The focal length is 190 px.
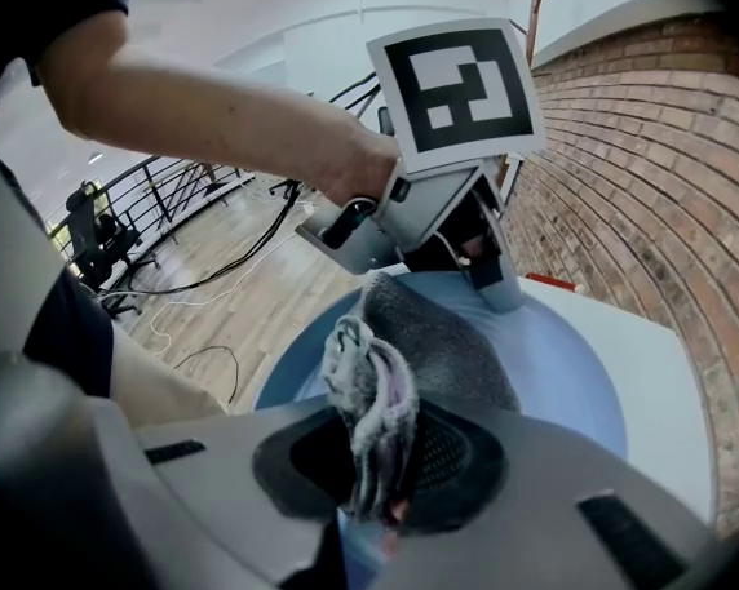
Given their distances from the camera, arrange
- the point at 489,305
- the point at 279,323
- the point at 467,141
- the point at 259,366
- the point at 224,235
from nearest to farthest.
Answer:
the point at 467,141, the point at 489,305, the point at 259,366, the point at 279,323, the point at 224,235

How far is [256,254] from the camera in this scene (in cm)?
149.0

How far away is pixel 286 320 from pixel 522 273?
138.7 centimetres

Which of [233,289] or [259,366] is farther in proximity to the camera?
[233,289]

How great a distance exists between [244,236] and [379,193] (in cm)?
206.8

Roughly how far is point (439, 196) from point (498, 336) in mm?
136

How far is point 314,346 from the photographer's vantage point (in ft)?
0.429

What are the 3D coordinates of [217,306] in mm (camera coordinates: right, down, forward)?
(-1058, 84, 1174)

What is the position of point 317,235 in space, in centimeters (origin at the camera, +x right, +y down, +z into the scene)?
(-3.7, -4.2, 13.3)

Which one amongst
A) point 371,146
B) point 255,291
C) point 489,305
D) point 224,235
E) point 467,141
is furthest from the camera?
point 224,235

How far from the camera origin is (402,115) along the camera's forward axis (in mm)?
60

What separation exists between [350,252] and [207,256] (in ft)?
6.951

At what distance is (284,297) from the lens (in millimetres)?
1201

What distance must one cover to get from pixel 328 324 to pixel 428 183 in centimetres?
11.0

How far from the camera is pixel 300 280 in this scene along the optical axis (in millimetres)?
1285

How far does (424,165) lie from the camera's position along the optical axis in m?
0.069

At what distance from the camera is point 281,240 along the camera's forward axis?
1593 millimetres

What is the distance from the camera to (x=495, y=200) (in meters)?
0.072

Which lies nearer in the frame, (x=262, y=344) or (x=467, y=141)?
(x=467, y=141)

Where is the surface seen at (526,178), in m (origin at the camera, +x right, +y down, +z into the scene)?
(1.019, -0.765, 0.925)

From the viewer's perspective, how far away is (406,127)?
62 millimetres

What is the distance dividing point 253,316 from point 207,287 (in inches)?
24.46

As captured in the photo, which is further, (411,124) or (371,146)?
(371,146)
